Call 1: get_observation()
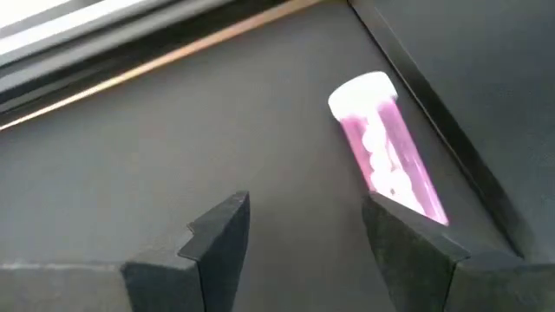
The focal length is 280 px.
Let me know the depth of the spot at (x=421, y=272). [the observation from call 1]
About 68 millimetres.
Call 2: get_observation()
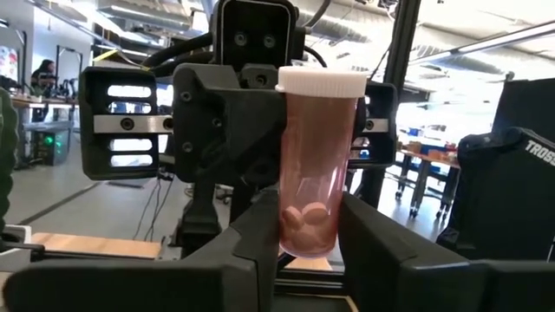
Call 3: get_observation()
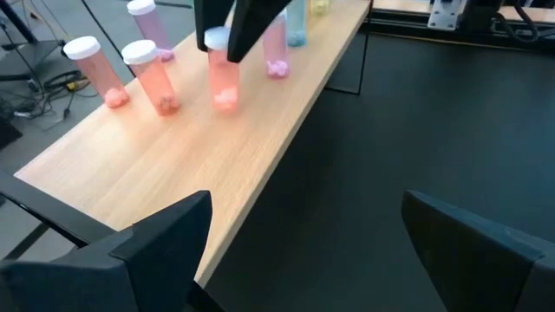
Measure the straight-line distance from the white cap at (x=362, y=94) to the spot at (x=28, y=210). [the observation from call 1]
About 155 millimetres.
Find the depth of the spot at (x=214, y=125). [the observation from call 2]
About 146 millimetres.
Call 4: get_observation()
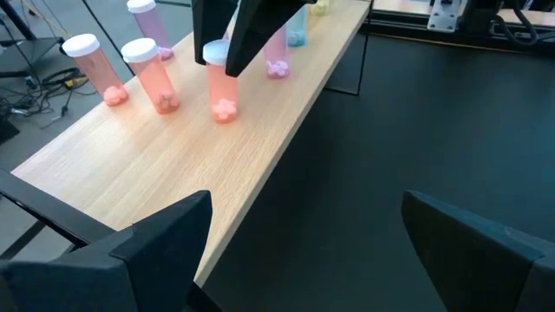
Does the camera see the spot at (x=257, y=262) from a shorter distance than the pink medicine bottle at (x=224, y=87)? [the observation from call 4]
No.
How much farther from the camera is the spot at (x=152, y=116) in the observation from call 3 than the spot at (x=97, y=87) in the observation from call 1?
118 millimetres.
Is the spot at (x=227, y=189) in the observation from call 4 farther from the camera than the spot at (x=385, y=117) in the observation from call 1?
Yes.
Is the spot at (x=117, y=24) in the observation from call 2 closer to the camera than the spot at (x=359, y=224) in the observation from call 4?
No.
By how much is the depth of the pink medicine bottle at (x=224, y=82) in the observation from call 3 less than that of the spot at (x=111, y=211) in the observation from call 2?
2496 millimetres.
